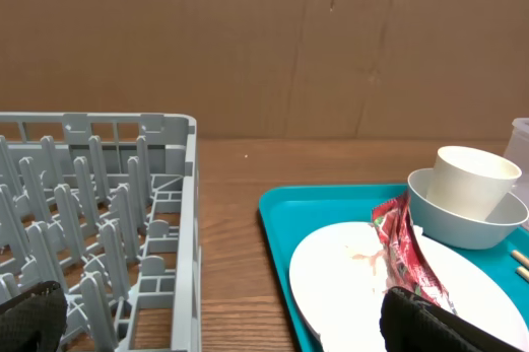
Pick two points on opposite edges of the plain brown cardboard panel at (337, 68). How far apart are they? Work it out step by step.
True size ≈ 13.8 cm
Edges: (296, 62), (371, 73)
Size in pixels = √((371 - 296)² + (73 - 62)²) = 76 px
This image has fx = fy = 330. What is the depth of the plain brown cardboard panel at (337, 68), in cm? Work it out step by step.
Depth = focal length × true size / size in pixels = 330 × 13.8 / 76 = 59.9 cm
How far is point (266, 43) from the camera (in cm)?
54.5
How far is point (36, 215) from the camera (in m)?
0.35
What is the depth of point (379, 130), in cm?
64.5
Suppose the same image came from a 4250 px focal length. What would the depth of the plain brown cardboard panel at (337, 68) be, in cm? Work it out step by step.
Depth = focal length × true size / size in pixels = 4250 × 13.8 / 76 = 771.7 cm
